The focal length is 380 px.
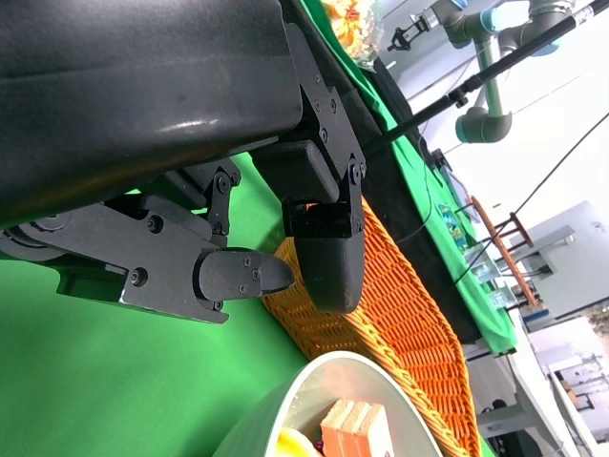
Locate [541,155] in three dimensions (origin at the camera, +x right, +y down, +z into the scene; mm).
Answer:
(1056, -323, 1624)

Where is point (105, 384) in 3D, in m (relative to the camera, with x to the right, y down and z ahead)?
(-0.107, 0.084, 0.200)

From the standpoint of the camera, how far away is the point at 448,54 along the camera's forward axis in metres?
1.479

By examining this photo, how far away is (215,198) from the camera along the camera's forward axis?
0.138 m

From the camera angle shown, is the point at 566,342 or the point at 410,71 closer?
the point at 410,71

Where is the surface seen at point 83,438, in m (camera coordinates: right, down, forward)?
(-0.107, 0.102, 0.180)

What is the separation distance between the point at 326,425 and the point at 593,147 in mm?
1834

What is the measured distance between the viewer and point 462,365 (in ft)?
1.464

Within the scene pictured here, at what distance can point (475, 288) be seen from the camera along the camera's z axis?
0.916 meters

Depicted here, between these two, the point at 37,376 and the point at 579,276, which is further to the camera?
the point at 579,276

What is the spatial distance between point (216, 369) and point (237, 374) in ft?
0.064

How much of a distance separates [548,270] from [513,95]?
2.529ft

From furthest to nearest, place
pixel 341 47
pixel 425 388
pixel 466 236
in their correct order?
pixel 466 236 → pixel 341 47 → pixel 425 388

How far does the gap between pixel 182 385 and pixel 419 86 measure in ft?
5.210

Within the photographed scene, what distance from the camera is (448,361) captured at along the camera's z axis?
1.496 ft

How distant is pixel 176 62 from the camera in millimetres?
68

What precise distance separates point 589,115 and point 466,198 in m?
0.619

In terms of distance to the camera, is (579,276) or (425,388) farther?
(579,276)

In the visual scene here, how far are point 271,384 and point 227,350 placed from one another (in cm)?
5.0

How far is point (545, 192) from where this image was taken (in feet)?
5.398

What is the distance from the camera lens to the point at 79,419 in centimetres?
18.2

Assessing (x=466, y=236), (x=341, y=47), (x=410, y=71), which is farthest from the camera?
(x=410, y=71)

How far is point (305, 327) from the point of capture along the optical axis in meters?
0.325
